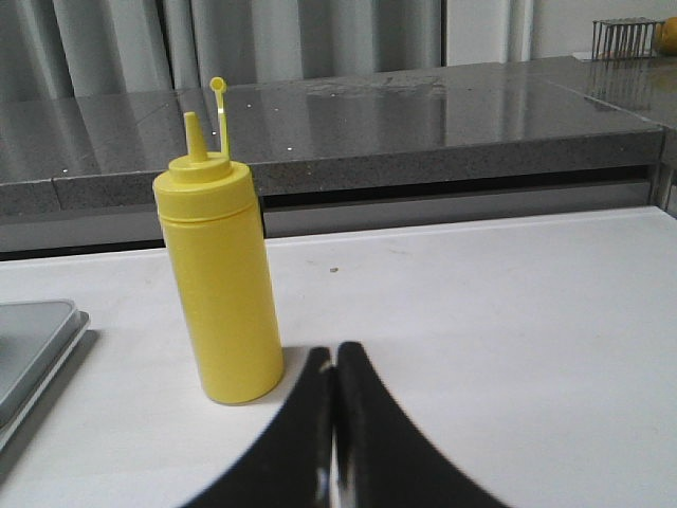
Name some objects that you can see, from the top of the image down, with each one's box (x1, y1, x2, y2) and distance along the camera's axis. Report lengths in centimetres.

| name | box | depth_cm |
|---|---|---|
| black wire basket | [591, 17, 663, 60] | 97.8 |
| yellow squeeze bottle | [153, 112, 283, 403] | 31.4 |
| gray tray | [0, 300, 89, 451] | 40.9 |

